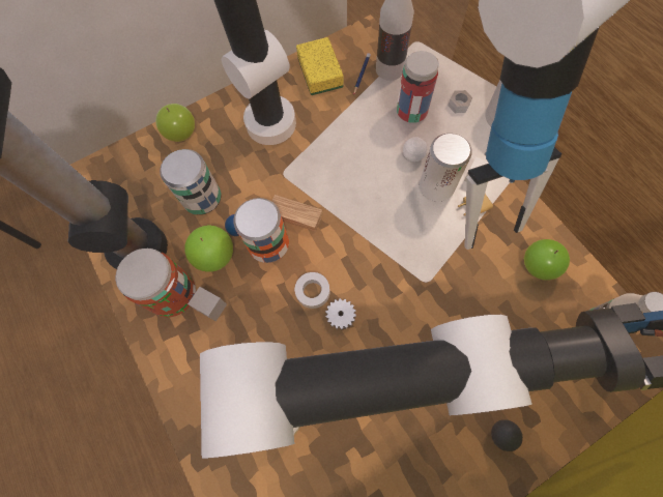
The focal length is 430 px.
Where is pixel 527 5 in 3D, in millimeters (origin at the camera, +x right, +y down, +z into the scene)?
(125, -155, 273)

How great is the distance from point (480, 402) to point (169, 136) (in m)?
0.70

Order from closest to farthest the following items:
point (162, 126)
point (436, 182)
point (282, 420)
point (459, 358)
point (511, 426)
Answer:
point (282, 420)
point (459, 358)
point (511, 426)
point (436, 182)
point (162, 126)

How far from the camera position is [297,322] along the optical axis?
715 mm

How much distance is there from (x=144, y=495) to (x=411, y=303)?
1179mm

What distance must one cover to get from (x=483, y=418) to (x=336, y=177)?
47.9cm

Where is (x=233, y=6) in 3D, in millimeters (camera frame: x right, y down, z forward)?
(-135, -332, 589)

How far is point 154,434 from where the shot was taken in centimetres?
141.4

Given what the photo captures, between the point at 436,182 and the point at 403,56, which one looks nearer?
the point at 436,182

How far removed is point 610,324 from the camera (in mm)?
468

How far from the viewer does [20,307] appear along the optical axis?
1589 mm

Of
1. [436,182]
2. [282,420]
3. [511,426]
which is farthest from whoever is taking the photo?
[436,182]

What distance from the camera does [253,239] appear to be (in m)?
0.66

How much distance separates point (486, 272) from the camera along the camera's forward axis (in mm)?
735

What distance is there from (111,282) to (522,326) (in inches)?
27.72

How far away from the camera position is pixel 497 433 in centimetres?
61.3

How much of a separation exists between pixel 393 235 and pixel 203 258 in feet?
1.07

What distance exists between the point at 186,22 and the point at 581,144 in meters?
0.95

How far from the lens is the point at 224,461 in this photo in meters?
0.64

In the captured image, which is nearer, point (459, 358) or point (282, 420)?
point (282, 420)

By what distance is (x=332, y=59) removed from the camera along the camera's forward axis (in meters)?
0.87

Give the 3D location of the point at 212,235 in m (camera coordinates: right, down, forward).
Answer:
(-0.194, -0.021, 0.701)

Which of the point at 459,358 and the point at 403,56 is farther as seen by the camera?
the point at 403,56
